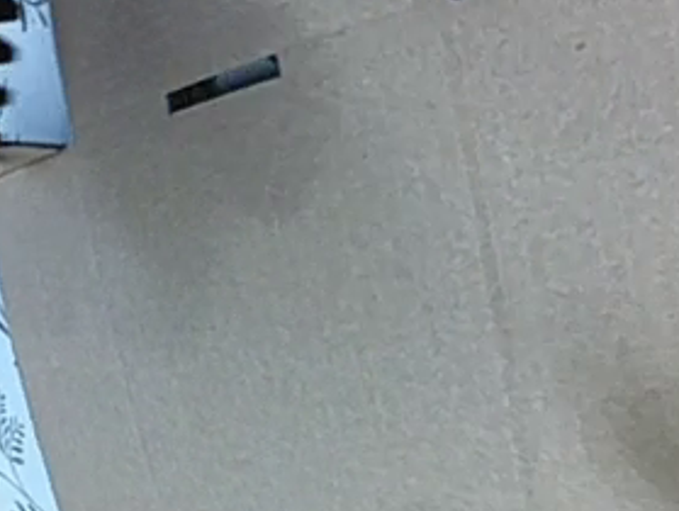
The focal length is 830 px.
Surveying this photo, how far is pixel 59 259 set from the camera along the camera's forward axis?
0.677ft

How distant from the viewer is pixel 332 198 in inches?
5.88

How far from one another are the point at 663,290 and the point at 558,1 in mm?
46

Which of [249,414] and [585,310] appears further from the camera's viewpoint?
[249,414]

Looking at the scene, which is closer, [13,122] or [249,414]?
[249,414]

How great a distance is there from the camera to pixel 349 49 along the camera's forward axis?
14.2 cm

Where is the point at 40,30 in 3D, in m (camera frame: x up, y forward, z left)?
(0.058, 0.200, 0.077)

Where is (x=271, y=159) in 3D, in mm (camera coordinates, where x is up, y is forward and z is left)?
(18, 157, 13)

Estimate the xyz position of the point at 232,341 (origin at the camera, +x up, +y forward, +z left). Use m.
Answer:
(-0.018, 0.171, 0.022)

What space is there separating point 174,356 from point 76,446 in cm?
5.5

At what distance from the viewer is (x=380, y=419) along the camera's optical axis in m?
0.150

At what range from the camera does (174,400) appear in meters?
0.186

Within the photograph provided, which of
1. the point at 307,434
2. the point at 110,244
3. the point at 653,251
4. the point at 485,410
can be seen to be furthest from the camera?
the point at 110,244

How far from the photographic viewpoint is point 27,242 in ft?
0.705

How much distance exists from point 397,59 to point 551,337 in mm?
52

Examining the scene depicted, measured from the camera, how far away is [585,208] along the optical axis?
121 mm

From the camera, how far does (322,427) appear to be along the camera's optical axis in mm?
159

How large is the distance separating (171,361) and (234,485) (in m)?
0.031

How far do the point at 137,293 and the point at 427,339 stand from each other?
0.253 feet

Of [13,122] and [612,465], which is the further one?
[13,122]

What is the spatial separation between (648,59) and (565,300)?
39 millimetres

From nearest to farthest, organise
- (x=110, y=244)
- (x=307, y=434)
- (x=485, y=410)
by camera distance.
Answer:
1. (x=485, y=410)
2. (x=307, y=434)
3. (x=110, y=244)

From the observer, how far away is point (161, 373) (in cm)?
18.7
